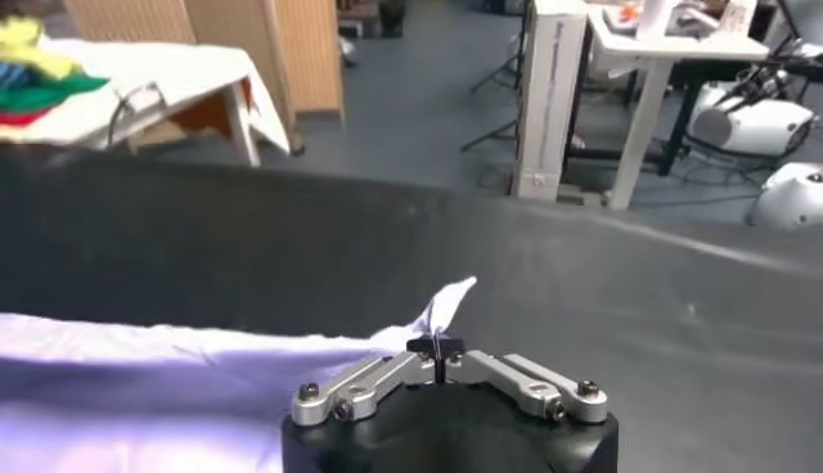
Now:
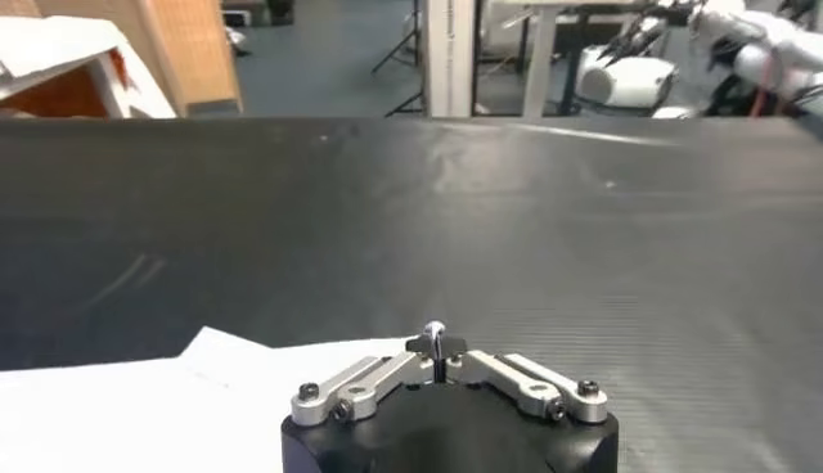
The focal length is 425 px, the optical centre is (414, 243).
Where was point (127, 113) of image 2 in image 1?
[247, 133]
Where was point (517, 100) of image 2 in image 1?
[618, 136]
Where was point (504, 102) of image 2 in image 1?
[604, 136]
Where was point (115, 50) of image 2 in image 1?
[245, 78]
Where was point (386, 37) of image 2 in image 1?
[489, 56]
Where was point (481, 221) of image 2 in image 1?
[549, 332]
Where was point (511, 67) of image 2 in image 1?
[616, 97]
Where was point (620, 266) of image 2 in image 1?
[687, 414]
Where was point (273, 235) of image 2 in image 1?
[354, 315]
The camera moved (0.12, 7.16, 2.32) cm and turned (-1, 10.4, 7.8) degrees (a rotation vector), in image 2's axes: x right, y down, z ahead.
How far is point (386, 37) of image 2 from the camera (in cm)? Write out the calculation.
Same point in image 1: (489, 56)
Lens distortion: small
Corrected for the turn = (489, 56) rotated by (1, -10.4, -7.8) degrees = (385, 46)
Parallax in y = 46 - 37 = 9 px, too small to triangulate
Depth ≈ 389.8 cm
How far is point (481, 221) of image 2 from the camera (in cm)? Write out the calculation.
Same point in image 1: (549, 332)
Lens distortion: small
Corrected for the turn = (549, 332) rotated by (1, -10.4, -7.8) degrees = (477, 308)
Parallax in y = 308 - 221 = 87 px
Pixels from centre = 308 - 243 = 65 px
Depth = (focal length × move down - pixels from centre × move ahead) / parallax = (425 × 7.16 - 65 × 2.32) / 87 = (3043 - 150.8) / 87 = 2892.2 / 87 = 33.2 cm
